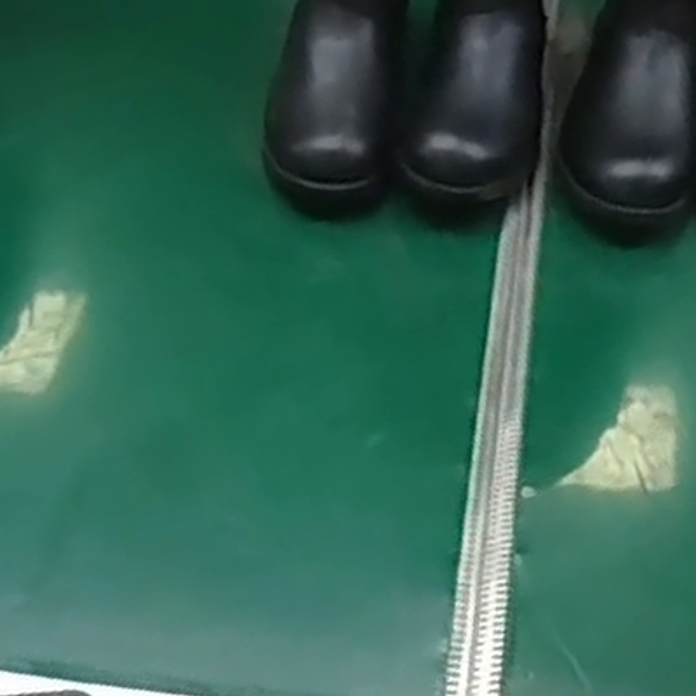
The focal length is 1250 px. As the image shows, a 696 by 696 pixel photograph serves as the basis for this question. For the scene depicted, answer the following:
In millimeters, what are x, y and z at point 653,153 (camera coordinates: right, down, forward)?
(184, -116, 733)

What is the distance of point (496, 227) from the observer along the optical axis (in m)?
0.76

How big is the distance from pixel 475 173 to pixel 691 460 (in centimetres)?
21.7

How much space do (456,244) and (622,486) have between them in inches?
7.93

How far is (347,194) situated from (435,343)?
0.14 meters

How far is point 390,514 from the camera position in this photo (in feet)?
2.01

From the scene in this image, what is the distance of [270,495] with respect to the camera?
0.61 m

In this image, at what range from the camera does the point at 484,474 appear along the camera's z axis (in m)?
0.61

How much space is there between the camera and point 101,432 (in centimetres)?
61.9

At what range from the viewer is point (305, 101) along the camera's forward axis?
0.78 meters

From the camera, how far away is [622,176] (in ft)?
2.40

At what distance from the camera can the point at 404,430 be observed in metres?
0.63

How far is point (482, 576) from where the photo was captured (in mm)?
572

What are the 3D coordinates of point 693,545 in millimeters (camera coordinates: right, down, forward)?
(166, 94, 602)

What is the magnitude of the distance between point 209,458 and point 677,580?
0.752ft

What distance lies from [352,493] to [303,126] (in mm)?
266

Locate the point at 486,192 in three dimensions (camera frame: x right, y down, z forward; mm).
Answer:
(83, -94, 744)

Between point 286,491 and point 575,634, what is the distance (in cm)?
15.1
